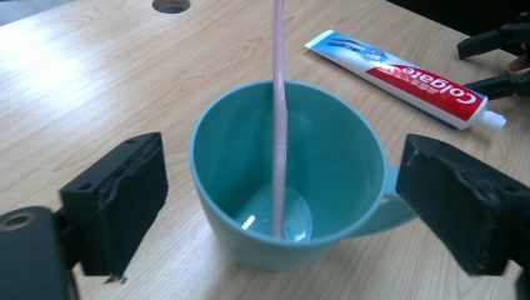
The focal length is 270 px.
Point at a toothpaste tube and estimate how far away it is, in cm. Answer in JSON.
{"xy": [455, 104], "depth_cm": 25.9}
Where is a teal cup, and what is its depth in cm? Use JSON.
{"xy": [345, 204], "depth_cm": 15.8}
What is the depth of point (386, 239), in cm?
20.6
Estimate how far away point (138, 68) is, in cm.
28.2
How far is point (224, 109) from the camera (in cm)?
14.2
